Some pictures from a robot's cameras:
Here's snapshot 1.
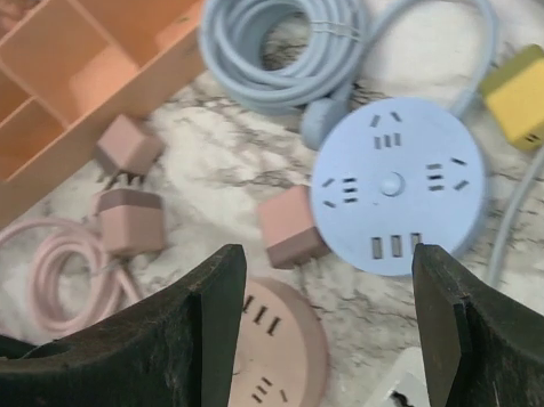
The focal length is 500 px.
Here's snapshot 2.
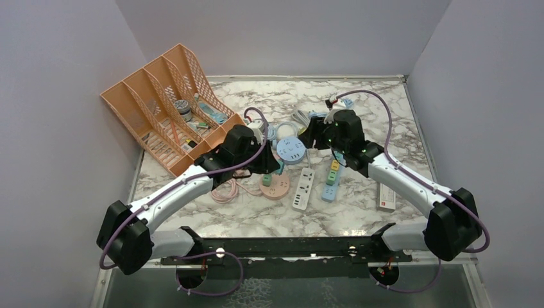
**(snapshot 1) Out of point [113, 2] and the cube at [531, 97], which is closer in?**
The cube at [531, 97].

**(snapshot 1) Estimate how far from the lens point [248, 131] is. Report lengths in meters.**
About 0.383m.

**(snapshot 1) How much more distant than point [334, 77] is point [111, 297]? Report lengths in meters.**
About 0.104m.

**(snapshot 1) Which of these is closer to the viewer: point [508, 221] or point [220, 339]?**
Point [220, 339].

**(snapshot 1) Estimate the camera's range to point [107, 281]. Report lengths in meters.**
About 0.416m.

